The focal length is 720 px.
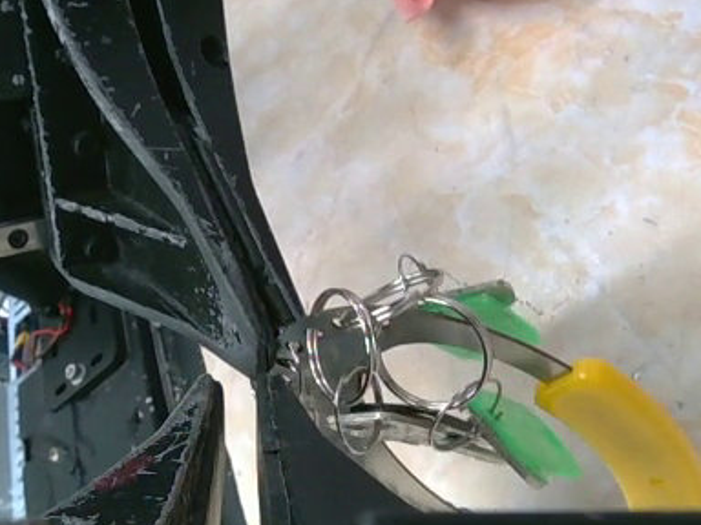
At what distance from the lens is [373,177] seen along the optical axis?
36.6 centimetres

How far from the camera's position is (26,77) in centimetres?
17.4

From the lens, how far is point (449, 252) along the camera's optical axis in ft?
1.052

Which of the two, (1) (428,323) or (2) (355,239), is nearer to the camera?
(1) (428,323)

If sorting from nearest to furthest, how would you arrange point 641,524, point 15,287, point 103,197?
point 641,524, point 103,197, point 15,287

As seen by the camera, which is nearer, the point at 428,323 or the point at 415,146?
the point at 428,323

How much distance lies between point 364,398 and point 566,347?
144 mm

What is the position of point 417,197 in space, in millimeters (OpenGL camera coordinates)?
(30, 30, -344)

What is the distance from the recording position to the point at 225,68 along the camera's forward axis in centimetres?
17.9

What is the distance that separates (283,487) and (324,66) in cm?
36.5

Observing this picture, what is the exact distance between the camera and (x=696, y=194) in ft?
0.891

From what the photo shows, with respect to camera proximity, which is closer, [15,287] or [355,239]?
[355,239]

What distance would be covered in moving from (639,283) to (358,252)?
129mm

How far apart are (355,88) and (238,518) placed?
23.5cm

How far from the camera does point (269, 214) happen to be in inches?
15.71

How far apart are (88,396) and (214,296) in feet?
0.987

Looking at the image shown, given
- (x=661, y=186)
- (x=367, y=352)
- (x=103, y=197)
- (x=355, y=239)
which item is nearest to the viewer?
(x=367, y=352)

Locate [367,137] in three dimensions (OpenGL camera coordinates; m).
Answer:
(0.008, 0.065, -0.380)

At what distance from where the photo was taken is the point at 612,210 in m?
0.287

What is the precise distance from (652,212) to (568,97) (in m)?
0.069

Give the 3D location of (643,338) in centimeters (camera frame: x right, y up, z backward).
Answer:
(10.1, -2.7, -26.1)

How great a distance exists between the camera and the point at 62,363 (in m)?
0.437

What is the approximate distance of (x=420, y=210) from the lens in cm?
34.0
